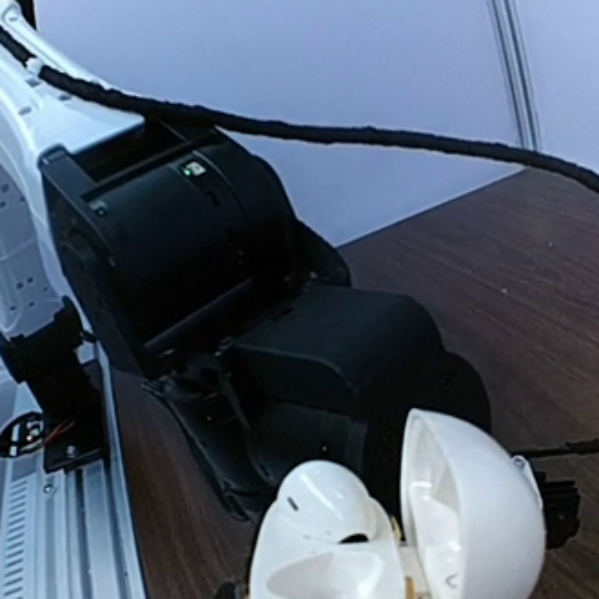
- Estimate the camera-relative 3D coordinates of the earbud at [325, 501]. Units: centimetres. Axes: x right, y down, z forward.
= (0.2, 3.5, 9.2)
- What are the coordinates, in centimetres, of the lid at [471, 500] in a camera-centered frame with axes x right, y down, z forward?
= (2.0, 2.7, 7.1)
